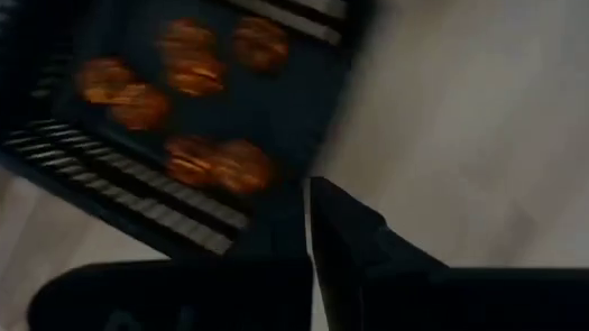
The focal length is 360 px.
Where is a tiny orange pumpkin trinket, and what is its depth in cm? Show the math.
Position in the image: (241, 167)
Endpoints: (217, 152), (267, 184)
Span in the image = sqrt((267 - 217)^2 + (184 - 152)^2) = 59 px
True span: about 2.8 cm
Depth = focal length * true span / span in the image = 360 * 2.8 / 59 = 17.1 cm
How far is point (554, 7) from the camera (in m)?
0.160
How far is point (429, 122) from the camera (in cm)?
16.4
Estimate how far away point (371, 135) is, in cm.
16.7
